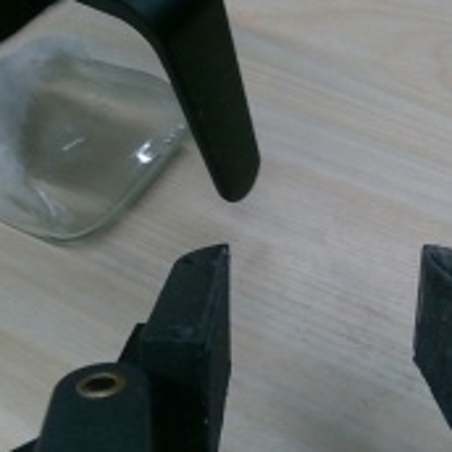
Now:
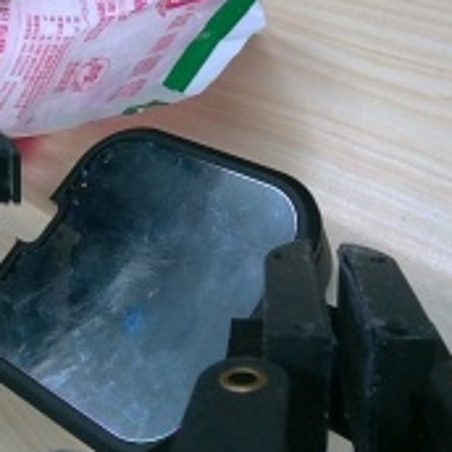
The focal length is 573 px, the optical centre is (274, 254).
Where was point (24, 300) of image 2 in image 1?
out of view
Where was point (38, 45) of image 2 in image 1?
out of view
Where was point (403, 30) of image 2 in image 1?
out of view
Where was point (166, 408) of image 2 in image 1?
out of view
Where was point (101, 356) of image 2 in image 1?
out of view
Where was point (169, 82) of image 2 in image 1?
out of view
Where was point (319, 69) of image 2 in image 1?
out of view
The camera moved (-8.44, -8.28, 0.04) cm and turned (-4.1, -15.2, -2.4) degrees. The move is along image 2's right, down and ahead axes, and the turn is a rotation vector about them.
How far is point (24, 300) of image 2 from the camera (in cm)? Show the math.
In image 1: out of view, so can't triangulate
Depth ≈ 12.5 cm
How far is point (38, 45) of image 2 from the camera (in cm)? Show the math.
In image 1: out of view, so can't triangulate
Depth ≈ 28.9 cm
